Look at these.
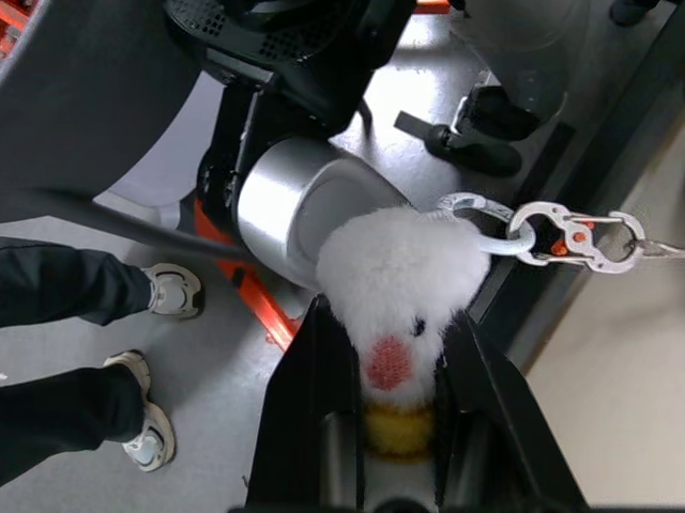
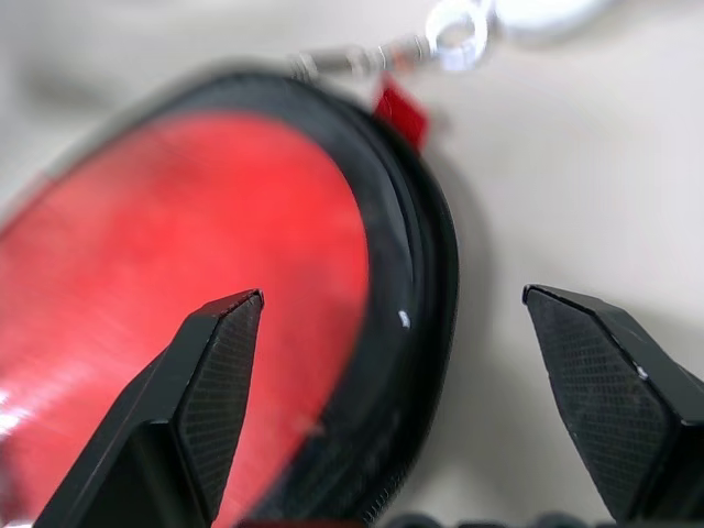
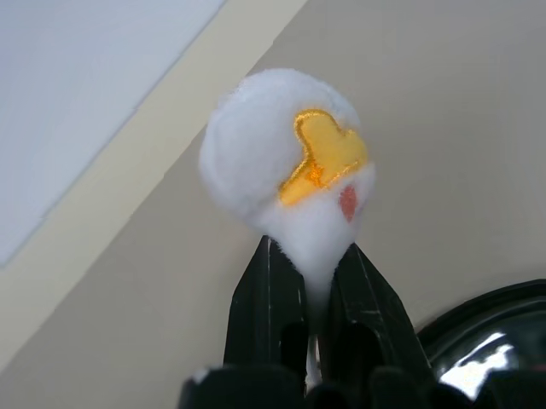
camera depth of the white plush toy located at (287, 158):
3.0 inches
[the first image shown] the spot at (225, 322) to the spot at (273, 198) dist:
28.0 inches
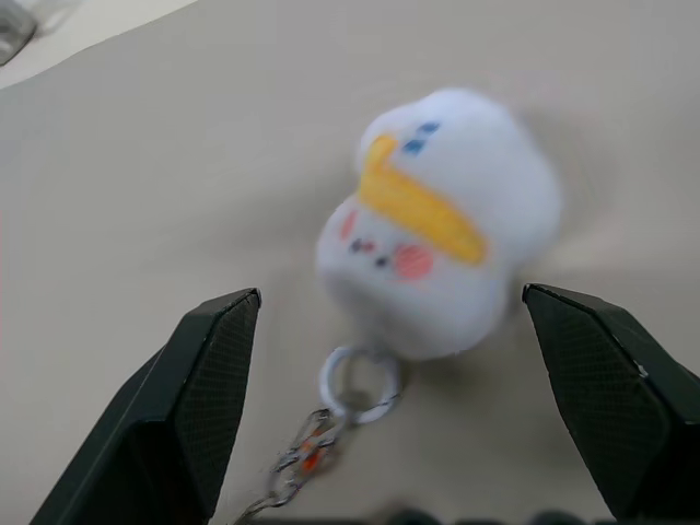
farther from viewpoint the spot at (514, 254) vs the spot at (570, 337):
the spot at (514, 254)
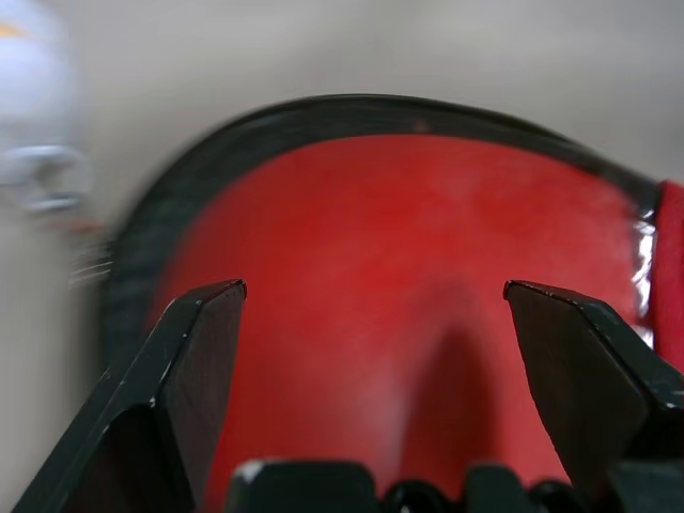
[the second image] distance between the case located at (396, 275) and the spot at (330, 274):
0.8 inches
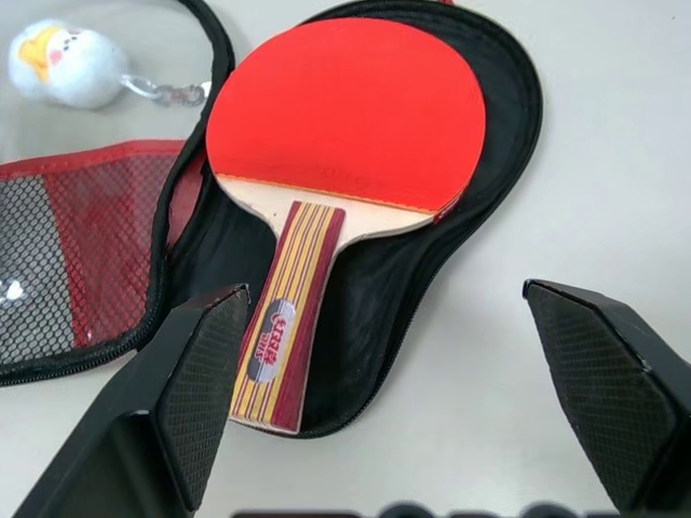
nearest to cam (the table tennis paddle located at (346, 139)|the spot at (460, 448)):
the spot at (460, 448)
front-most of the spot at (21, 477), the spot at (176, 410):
the spot at (176, 410)
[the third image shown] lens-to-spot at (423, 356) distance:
2.4 inches
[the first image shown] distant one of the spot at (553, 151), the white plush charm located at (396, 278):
the spot at (553, 151)
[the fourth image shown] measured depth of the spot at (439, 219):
4.0 inches
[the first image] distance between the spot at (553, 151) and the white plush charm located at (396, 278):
32.2 inches
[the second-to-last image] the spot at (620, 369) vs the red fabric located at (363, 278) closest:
the spot at (620, 369)
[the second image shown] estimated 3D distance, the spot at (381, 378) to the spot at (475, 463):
1.3 inches
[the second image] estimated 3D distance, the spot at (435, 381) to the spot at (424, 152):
3.4 inches
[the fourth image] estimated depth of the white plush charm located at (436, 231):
4.0 inches
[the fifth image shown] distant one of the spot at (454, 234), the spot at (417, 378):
the spot at (454, 234)
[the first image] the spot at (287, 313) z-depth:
32.1 inches
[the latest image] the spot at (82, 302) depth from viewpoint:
7.9 inches
